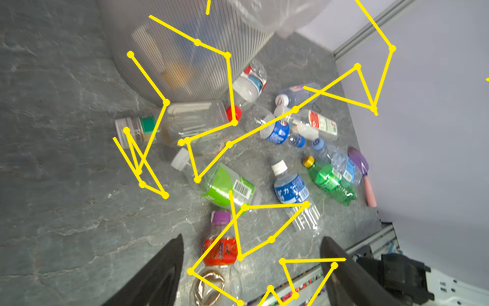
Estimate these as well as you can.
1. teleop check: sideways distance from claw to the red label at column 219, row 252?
Left by 3.9 centimeters.
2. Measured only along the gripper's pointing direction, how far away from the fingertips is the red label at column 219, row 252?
About 10.0 centimeters.
